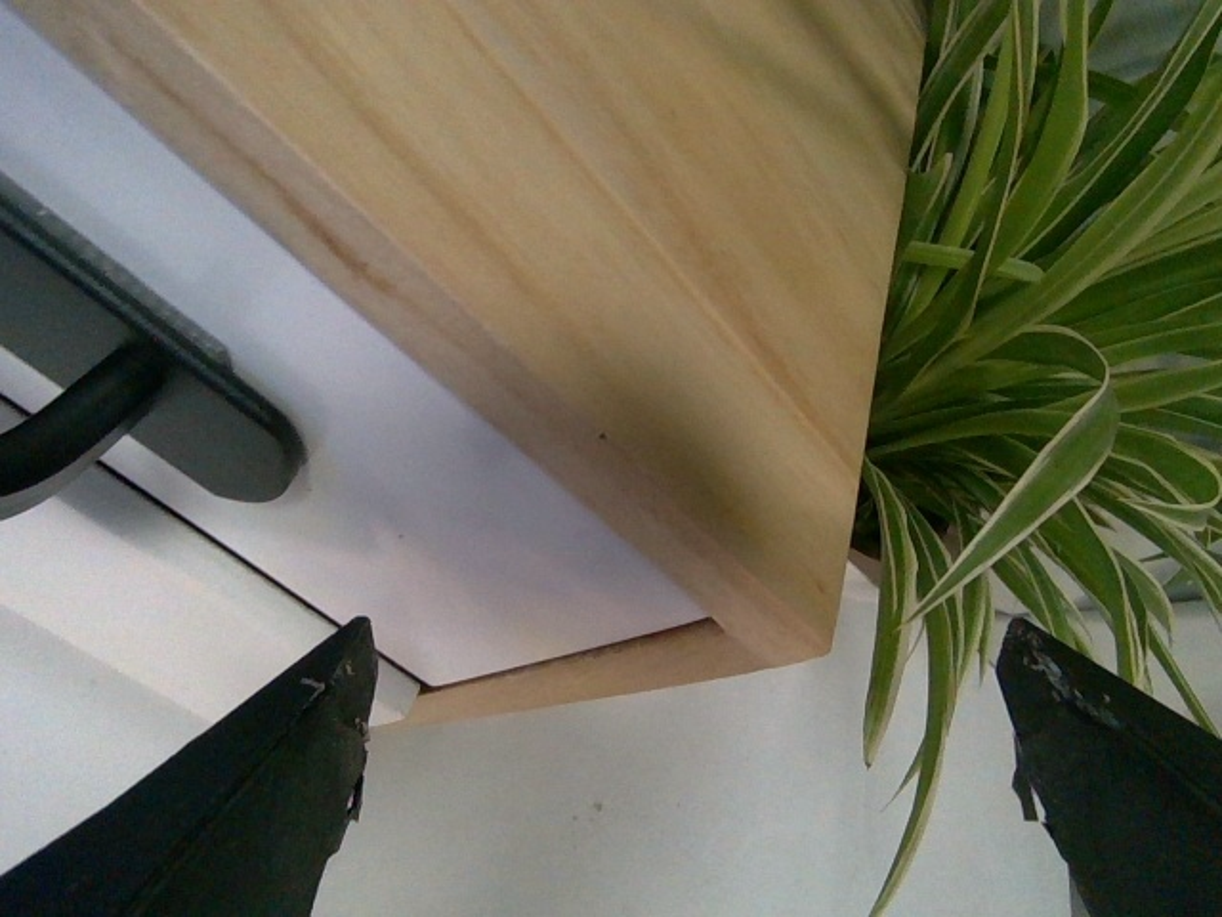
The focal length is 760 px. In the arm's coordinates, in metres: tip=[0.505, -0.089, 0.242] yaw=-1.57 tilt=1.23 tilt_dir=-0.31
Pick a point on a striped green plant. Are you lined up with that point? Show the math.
Striped green plant: at (1032, 383)
Going straight down, the gripper lands at: (671, 638)
Error right in the image ≈ 0.146 m
Error up in the image ≈ 0.116 m
Image right, in the arm's axes = (cos(yaw), sin(yaw)) = (cos(-1.57), sin(-1.57)) = (0.001, -1.000)
Image up, in the arm's axes = (-sin(yaw), cos(yaw)) = (1.000, 0.001)
Move = error right × image right + error up × image up = 0.146 × (0.001, -1.000) + 0.116 × (1.000, 0.001) = (0.116, -0.146) m
Target = tip + move = (0.505, -0.089) + (0.116, -0.146) = (0.621, -0.235) m
Distance to move = √(0.116² + (-0.146)²) = 0.186 m
Lined up (within 0.02 m)? 0.186 ≥ 0.02, so no
